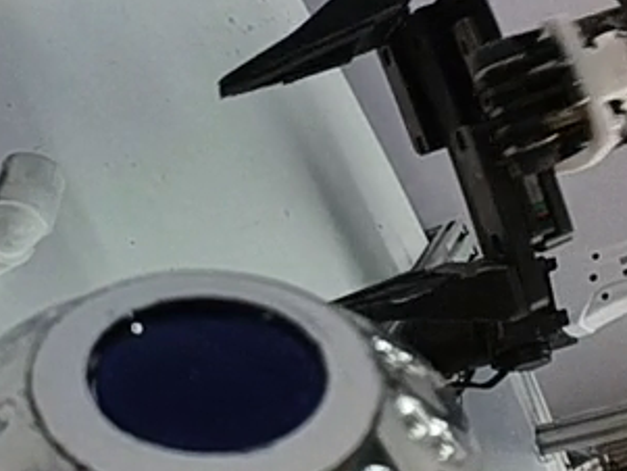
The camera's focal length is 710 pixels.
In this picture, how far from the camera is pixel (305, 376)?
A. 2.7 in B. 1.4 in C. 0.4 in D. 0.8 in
A
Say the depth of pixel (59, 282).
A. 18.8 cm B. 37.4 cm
B
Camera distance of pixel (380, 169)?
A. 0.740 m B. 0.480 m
A
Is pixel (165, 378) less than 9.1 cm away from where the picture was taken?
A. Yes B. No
A
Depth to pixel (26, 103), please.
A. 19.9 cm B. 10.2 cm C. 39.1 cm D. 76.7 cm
C
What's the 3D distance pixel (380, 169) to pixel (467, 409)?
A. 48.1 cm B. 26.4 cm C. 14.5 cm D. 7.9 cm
B
